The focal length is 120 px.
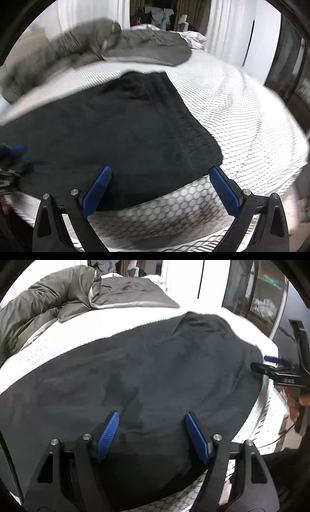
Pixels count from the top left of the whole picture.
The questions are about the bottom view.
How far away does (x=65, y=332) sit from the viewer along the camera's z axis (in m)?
0.352

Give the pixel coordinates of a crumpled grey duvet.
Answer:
[58, 302]

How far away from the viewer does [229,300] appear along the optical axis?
121.0 centimetres

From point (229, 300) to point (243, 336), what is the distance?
153.5 cm

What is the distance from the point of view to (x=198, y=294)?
1518 millimetres

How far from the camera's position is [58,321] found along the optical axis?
442mm

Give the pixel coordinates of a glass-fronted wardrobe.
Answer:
[262,298]

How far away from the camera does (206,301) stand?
1.511 metres

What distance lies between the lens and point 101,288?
0.487 m

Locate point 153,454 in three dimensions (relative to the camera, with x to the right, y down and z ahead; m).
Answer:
(0.002, 0.064, 0.097)

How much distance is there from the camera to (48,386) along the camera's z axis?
0.473 feet

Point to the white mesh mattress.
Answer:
(58, 337)

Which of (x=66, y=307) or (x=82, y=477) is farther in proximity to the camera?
(x=66, y=307)

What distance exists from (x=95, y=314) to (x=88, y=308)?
0.109 meters

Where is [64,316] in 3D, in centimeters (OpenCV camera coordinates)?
(-45.4, -36.1, 42.3)

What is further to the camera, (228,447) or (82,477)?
(228,447)

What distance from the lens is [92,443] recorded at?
69 millimetres

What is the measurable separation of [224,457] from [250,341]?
0.596 metres

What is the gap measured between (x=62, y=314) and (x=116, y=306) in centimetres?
31.4
